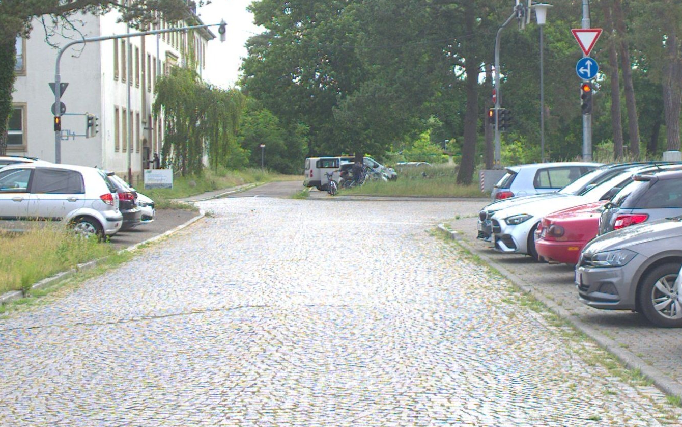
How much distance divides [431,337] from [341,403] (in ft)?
13.6

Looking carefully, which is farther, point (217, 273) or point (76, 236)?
point (76, 236)

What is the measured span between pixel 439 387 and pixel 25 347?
428 centimetres

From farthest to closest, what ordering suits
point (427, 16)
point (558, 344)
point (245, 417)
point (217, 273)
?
point (427, 16), point (217, 273), point (558, 344), point (245, 417)

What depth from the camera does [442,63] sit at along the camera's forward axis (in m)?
75.0

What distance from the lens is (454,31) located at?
73497 millimetres

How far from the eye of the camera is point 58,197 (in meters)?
30.9

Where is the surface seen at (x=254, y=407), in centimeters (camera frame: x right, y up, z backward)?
(-53, -119, -1082)

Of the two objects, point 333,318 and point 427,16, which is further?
point 427,16

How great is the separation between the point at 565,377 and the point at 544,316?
210 inches

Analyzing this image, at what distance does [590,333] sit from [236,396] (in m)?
5.73

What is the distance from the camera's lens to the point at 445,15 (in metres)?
75.3

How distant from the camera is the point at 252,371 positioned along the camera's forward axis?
12.5m

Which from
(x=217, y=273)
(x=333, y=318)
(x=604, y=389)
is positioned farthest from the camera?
(x=217, y=273)

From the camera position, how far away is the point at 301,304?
720 inches

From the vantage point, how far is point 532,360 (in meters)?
13.7

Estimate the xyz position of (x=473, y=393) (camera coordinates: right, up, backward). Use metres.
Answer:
(0.87, -1.18, -11.49)

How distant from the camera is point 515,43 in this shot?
233ft

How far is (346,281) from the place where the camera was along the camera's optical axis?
71.6 feet

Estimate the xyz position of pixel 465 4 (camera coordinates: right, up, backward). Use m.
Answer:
(5.57, 9.27, -77.78)

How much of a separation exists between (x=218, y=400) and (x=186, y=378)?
50.3 inches

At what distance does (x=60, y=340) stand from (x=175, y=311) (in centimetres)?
279

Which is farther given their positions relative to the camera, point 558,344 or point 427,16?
point 427,16
